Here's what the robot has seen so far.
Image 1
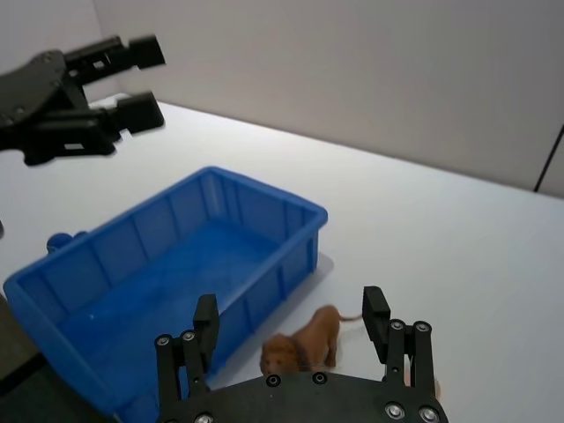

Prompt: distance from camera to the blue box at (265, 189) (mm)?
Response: about 383 millimeters

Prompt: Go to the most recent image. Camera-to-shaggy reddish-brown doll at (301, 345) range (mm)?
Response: about 241 millimeters

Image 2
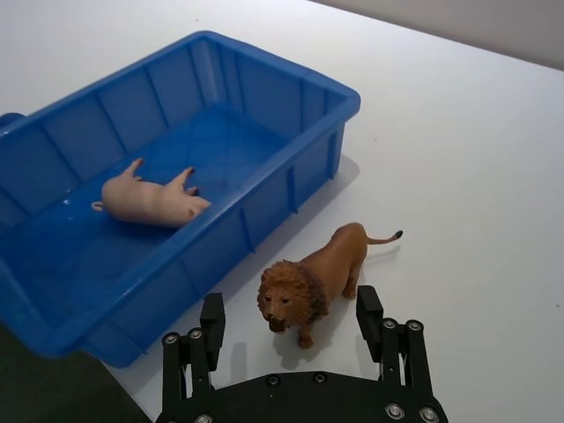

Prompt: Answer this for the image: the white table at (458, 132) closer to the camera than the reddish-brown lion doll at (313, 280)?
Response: no

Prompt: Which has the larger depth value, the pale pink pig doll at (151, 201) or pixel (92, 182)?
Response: pixel (92, 182)

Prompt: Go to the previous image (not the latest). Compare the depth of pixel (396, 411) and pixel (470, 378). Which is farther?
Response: pixel (470, 378)

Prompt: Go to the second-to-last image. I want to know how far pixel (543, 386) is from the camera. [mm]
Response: about 264 millimeters

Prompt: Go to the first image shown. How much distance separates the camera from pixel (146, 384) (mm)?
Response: about 212 millimeters

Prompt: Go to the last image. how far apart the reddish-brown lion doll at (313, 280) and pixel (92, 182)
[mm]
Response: about 228 millimeters

